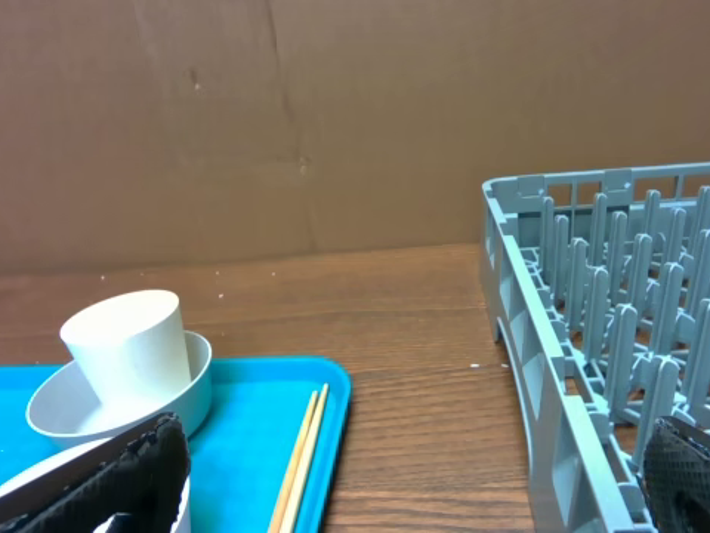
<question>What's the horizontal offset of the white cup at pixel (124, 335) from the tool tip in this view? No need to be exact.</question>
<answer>I'd say 19 cm to the left.</answer>
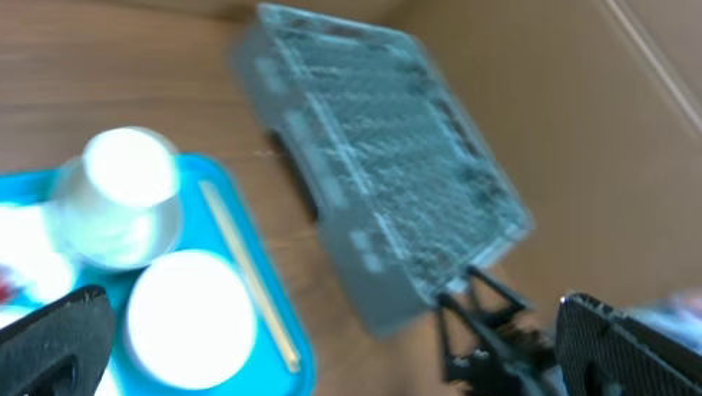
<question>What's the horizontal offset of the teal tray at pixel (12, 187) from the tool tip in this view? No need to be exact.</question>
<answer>I'd say 28 cm to the left.</answer>
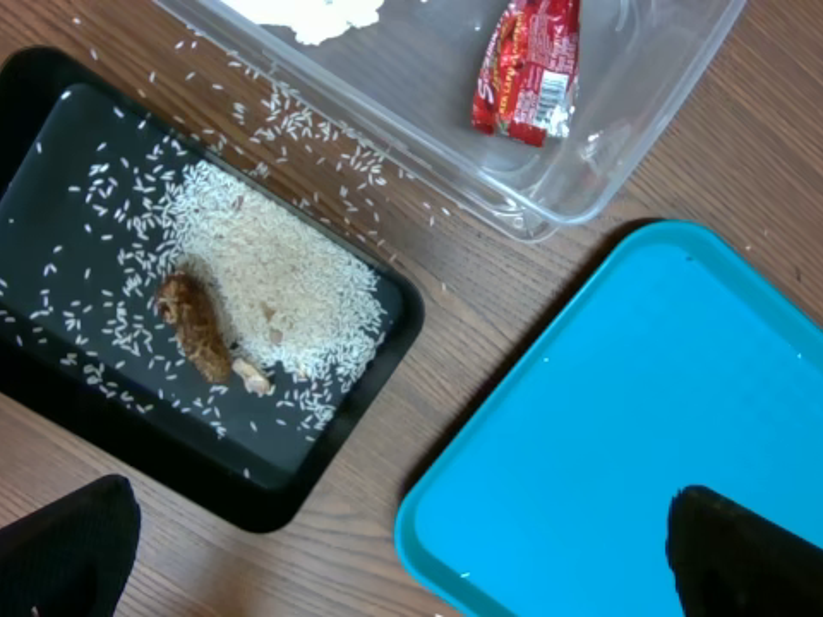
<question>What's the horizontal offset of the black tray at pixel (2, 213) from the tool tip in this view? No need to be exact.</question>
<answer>I'd say 25 cm to the left.</answer>
